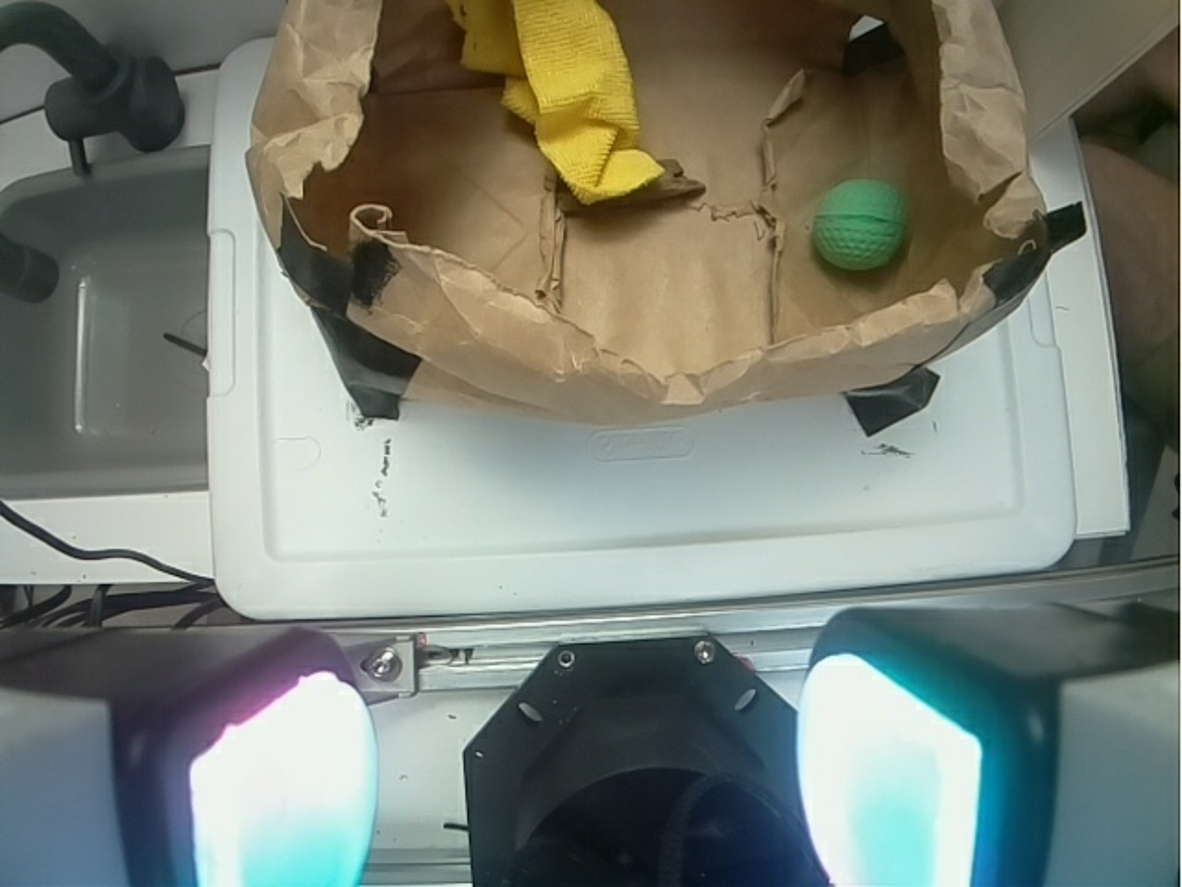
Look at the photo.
As for the white plastic lid and the yellow cloth, the farther away is the white plastic lid.
The green ball sits 25.1 cm from the camera.
The grey tub lies at roughly 31.3 cm from the camera.
Taking depth into account, the grey tub located at (111,331) and the green ball located at (861,226) are 37.5 cm apart.
The green ball is approximately 3.8 cm in width.
